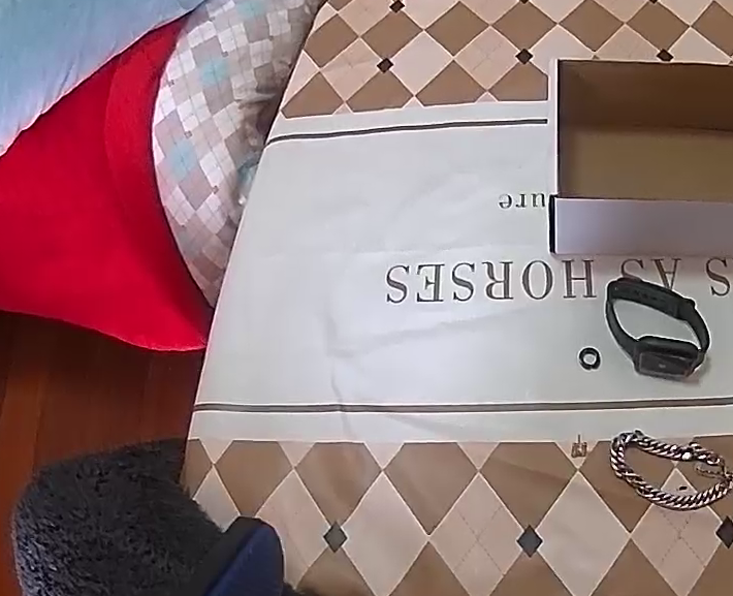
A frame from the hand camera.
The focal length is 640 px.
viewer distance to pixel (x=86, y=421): 99.1 centimetres
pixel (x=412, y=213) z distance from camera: 46.0 centimetres
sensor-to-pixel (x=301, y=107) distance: 53.6 centimetres
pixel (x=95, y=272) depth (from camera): 67.3 centimetres
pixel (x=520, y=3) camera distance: 53.2 centimetres
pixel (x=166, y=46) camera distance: 55.3 centimetres
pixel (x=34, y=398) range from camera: 104.1 centimetres
